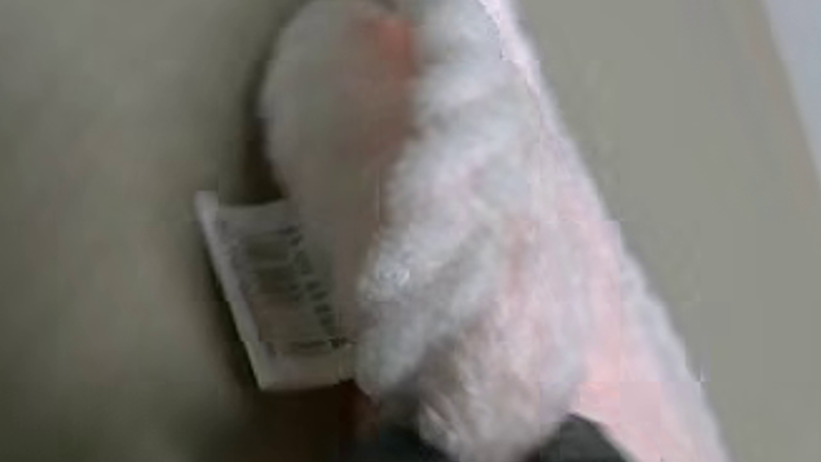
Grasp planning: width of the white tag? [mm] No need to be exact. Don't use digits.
Eleven millimetres
